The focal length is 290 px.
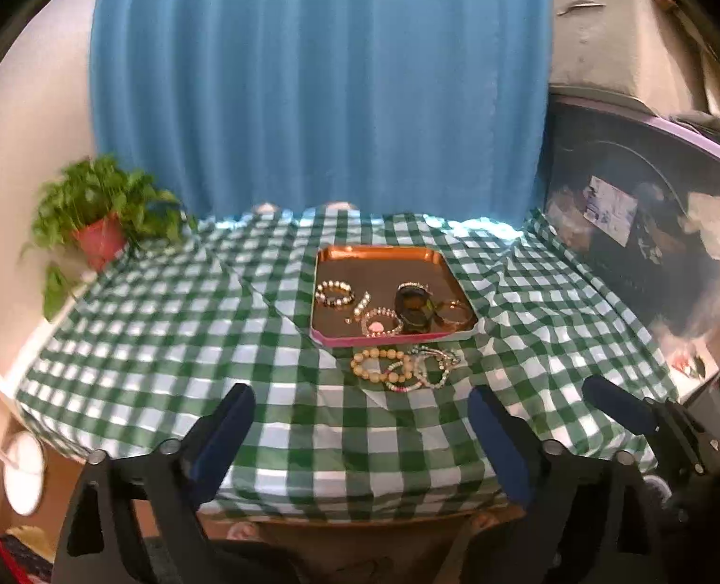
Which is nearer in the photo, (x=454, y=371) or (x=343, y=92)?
(x=454, y=371)

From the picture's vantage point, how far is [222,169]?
62.2 centimetres

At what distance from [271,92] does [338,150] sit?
0.23 m

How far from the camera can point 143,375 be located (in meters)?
0.32

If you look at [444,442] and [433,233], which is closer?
[444,442]

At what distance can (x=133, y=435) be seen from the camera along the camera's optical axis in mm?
243

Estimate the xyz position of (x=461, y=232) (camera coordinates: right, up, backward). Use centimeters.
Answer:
(26.4, 15.6, -71.0)

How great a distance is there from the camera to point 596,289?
1.608ft

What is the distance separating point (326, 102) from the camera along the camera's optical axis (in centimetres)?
58.1

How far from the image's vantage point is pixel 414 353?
38.0 cm

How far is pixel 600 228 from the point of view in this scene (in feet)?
1.57

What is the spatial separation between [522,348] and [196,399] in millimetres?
459

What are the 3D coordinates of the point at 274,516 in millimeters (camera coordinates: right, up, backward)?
(-120, -310, -299)

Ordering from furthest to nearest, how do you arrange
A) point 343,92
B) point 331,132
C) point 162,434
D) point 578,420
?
1. point 331,132
2. point 343,92
3. point 578,420
4. point 162,434

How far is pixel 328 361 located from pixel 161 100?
0.74 metres

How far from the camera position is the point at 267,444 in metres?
0.27

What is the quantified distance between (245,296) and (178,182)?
0.43 meters

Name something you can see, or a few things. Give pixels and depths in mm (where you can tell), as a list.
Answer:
- green-checked table (169, 344): 371 mm
- bracelet-filled copper rectangular tray (382, 262)
